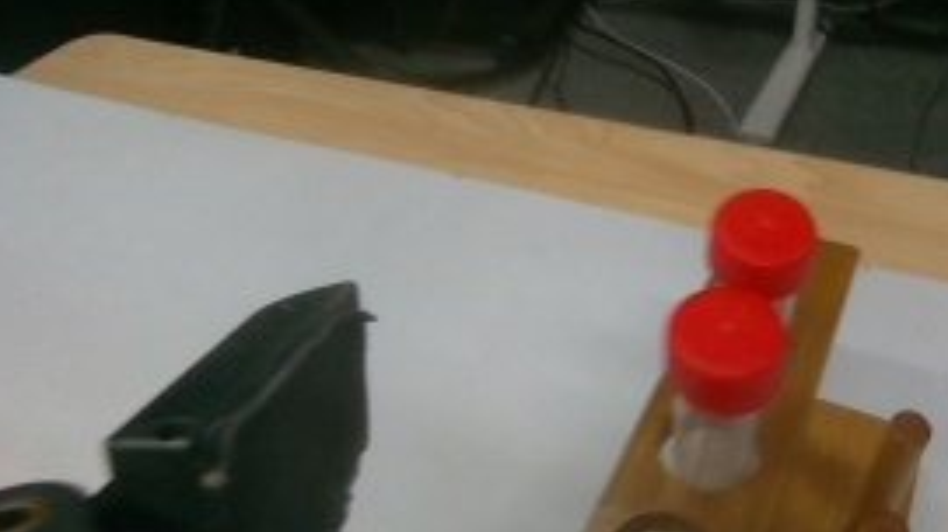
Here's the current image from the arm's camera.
Can I get the width of the red cap at (x=729, y=334)?
=> Approx. 1.9 centimetres.
